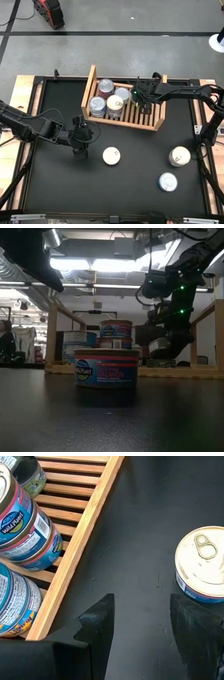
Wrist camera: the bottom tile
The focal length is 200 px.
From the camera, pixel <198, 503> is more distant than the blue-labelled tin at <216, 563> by 9.2 cm.
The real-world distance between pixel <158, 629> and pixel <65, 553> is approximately 17.5 cm.
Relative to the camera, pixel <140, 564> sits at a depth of 28.0 cm.
